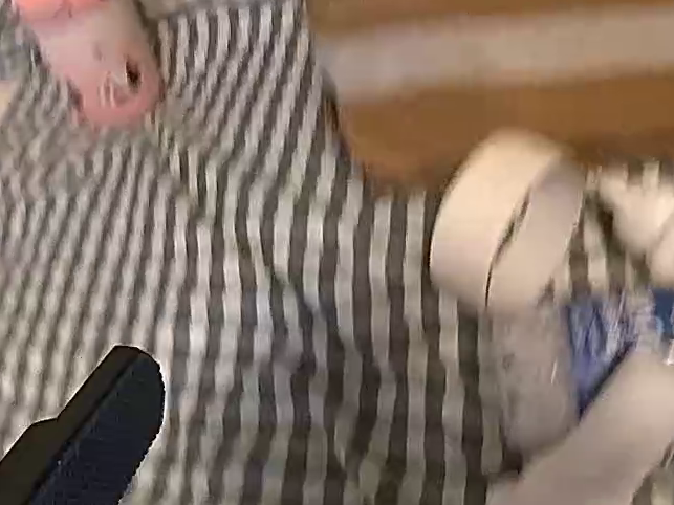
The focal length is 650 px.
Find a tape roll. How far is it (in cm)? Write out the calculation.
Position in the image: (517, 178)
Edge pixels: (475, 308), (538, 136)
Size in pixels = √((538 - 475)² + (308 - 136)²) = 183 px
Real size ≈ 7.8 cm
Depth = focal length · real size / size in pixels = 650 · 7.8 / 183 = 27.7 cm
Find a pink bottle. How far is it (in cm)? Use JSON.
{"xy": [74, 3], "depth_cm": 36.9}
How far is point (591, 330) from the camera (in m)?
0.23
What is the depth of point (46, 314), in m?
0.33
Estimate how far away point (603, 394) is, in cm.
21.2
